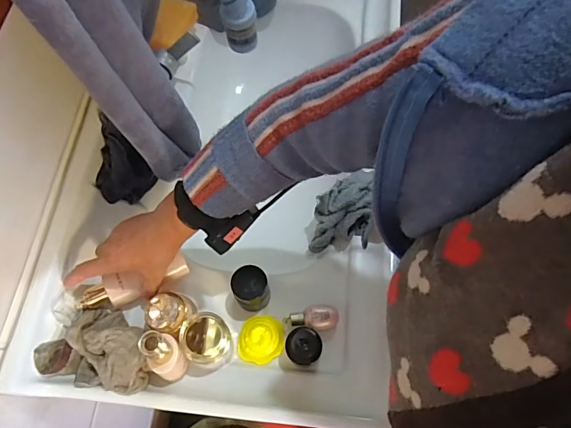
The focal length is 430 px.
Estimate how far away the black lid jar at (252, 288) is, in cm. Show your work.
Endpoints: (250, 264), (250, 312)
Physical span: about 6.5 cm
Span in pixels = 312 - 264 = 48 px
Distance = focal length * physical span / span in pixels = 430 * 6.5 / 48 = 58.2 cm
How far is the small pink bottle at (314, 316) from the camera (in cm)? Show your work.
Endpoints: (285, 318), (338, 318)
Physical span: about 7.4 cm
Span in pixels = 338 - 285 = 53 px
Distance = focal length * physical span / span in pixels = 430 * 7.4 / 53 = 60.0 cm
